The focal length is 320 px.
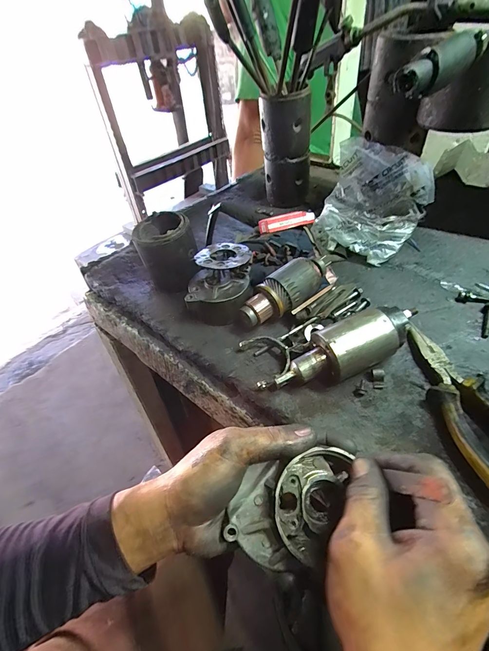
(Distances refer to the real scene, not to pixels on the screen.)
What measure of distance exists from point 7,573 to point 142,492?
124 millimetres

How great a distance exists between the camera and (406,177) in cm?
44.5

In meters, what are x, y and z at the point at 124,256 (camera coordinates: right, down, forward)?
(-0.199, -0.115, 0.532)

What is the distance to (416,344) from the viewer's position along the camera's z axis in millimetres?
342

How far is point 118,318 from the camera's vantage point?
18.50 inches

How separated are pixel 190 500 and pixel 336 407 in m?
0.164

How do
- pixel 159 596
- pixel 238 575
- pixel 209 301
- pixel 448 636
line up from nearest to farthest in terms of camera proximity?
1. pixel 448 636
2. pixel 209 301
3. pixel 159 596
4. pixel 238 575

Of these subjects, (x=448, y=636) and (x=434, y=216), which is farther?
(x=434, y=216)

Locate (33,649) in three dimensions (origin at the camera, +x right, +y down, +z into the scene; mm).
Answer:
(-247, 380, 374)

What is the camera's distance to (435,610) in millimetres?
146

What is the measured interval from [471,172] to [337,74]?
286mm

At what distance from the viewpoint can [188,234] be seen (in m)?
0.423

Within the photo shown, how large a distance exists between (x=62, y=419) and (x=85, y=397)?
12.0 cm

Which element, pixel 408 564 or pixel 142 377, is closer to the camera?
pixel 408 564

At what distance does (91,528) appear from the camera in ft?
0.776

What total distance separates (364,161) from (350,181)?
3.4 cm

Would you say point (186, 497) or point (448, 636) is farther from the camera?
point (186, 497)

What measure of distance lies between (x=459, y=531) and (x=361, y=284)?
319 mm

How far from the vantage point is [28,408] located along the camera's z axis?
136.6cm

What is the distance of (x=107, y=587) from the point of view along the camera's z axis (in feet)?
0.757

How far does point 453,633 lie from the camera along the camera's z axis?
0.144 meters

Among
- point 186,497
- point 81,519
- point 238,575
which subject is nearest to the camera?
point 186,497

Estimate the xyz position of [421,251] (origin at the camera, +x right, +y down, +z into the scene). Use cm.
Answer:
(25.6, -10.7, 46.2)
